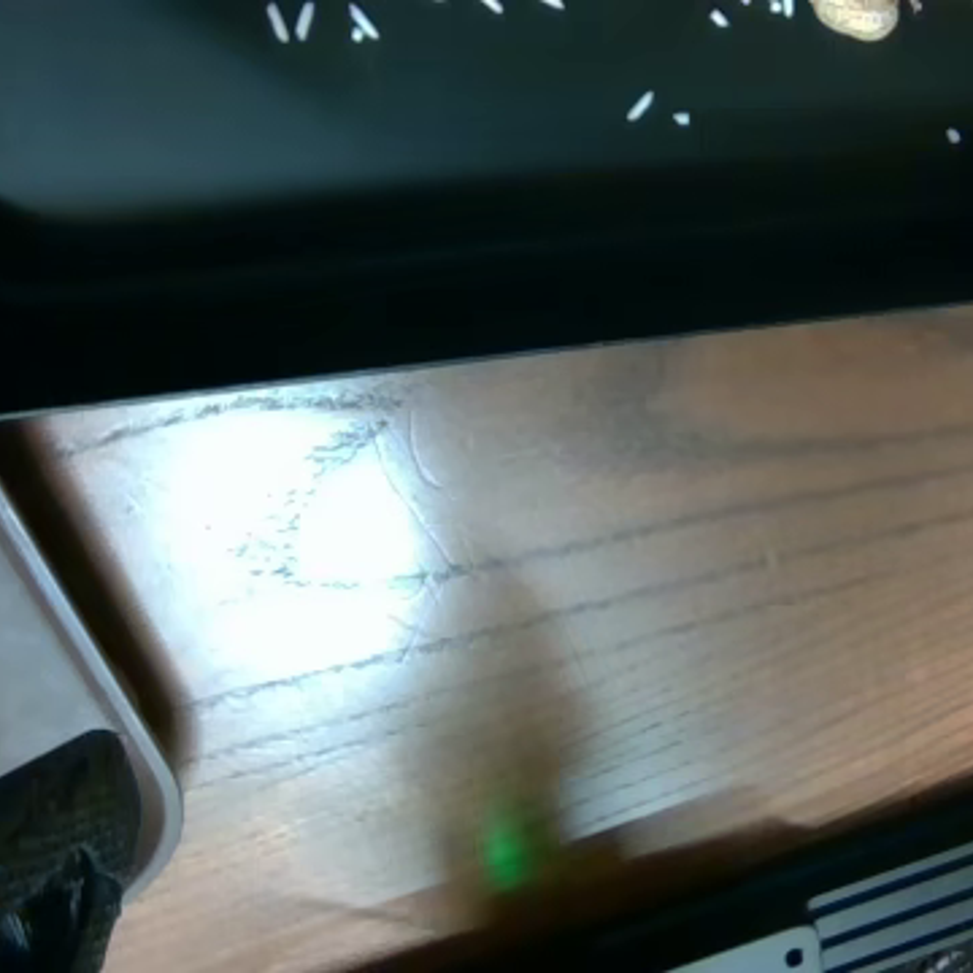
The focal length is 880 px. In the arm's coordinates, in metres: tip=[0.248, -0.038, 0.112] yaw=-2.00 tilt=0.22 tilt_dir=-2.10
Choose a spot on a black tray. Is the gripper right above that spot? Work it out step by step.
Black tray: pixel (77, 201)
Where the gripper would land: (435, 400)
Gap right in the picture ≈ -0.067 m
Gap up in the picture ≈ 0.048 m
Picture right, in the arm's axes = (cos(yaw), sin(yaw)) = (cos(-2.00), sin(-2.00)) = (-0.416, -0.909)
Picture up, in the arm's axes = (-sin(yaw), cos(yaw)) = (0.909, -0.416)
Move = gap right × picture right + gap up × picture up = -0.067 × (-0.416, -0.909) + 0.048 × (0.909, -0.416) = (0.072, 0.041) m
Goal = tip + move = (0.248, -0.038) + (0.072, 0.041) = (0.320, 0.003) m
Length of the move = √(0.072² + 0.041²) = 0.083 m
Lined up (within 0.02 m)? 0.083 ≥ 0.02, so no
